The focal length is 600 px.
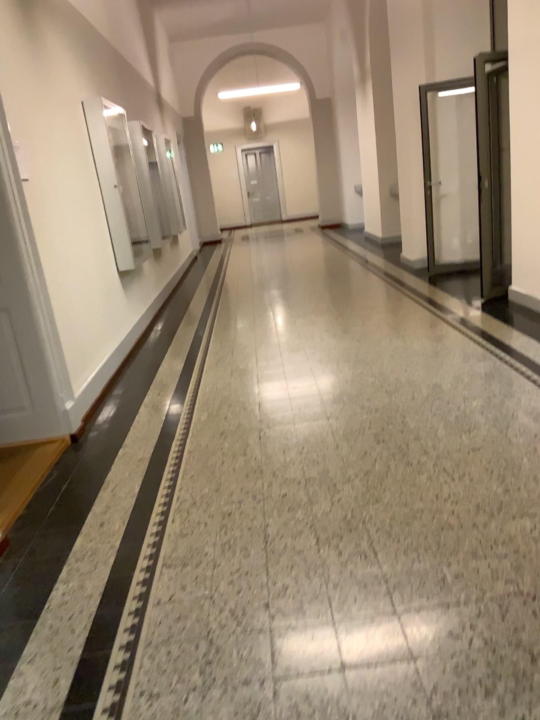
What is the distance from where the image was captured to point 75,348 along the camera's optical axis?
418 centimetres

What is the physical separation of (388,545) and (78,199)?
366 centimetres

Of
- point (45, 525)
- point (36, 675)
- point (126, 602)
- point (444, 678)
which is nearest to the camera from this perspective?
point (444, 678)

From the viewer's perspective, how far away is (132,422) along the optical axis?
3.79 metres

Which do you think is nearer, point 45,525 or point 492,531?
point 492,531

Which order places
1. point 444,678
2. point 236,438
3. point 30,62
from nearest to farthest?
point 444,678, point 236,438, point 30,62

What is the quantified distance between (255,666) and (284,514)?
0.82 m

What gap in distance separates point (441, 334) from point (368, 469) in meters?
2.20

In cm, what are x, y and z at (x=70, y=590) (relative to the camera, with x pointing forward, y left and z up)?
(221, 74, -86)

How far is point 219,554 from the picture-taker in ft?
7.59

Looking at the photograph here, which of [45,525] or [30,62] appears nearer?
[45,525]

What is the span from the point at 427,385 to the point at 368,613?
6.74ft

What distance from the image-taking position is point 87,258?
4.68 metres

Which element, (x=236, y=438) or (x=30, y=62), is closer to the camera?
(x=236, y=438)

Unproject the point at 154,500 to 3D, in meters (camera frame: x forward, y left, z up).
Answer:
(2.79, 0.54, -0.66)

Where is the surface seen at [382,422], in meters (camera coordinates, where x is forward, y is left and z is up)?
(3.31, -0.61, -0.35)

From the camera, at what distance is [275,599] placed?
2023mm

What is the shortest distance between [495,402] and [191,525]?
1867mm

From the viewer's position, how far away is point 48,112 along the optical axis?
4.19 m

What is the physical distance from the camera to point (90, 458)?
10.9ft

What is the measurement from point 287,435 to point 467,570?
142 cm

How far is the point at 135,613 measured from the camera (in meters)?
2.05

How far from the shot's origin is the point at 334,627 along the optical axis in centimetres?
187
